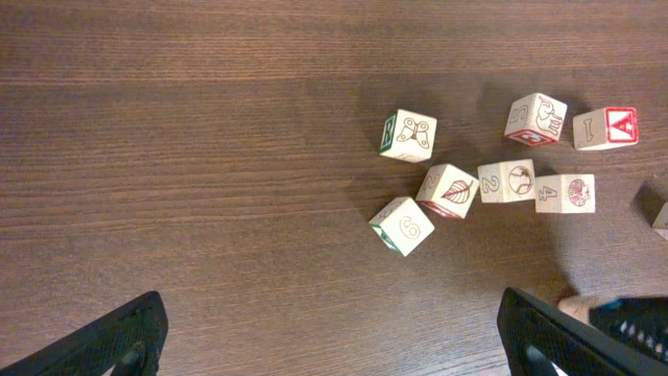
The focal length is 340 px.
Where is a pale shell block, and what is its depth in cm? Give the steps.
Pixel: (402, 226)
Endpoints: (384, 241), (420, 209)
Apparent size = sqrt((420 - 384)^2 + (241 - 209)^2) = 48 px
True size: about 3.4 cm
Distance = focal length * true size / apparent size = 340 * 3.4 / 48 = 24.1 cm
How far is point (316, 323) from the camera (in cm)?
25.4
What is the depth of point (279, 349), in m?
0.249
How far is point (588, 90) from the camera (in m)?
0.307
